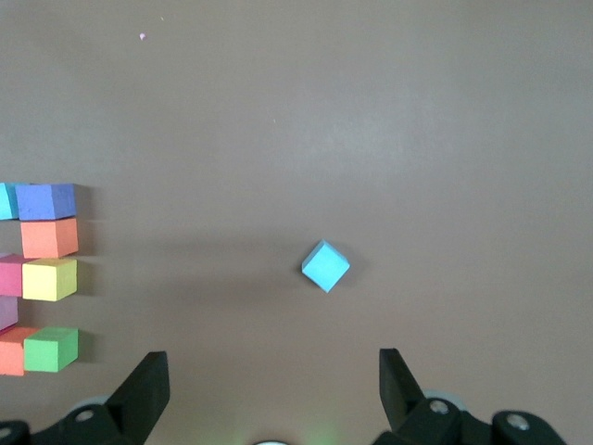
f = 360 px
[INFO] the loose blue block at (325, 265) range from camera (millimetres): 613
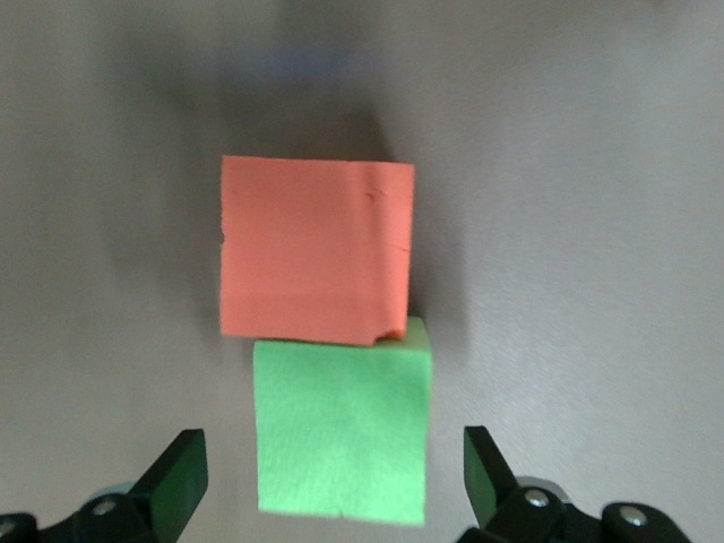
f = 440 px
[INFO] the green block at (341, 430) range from camera (millimetres): 147
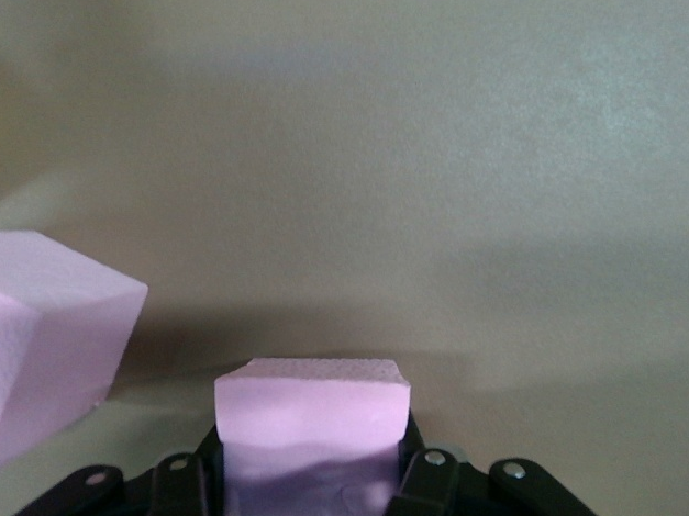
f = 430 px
[INFO] the pink block at (311, 407) range from camera (millimetres): 126
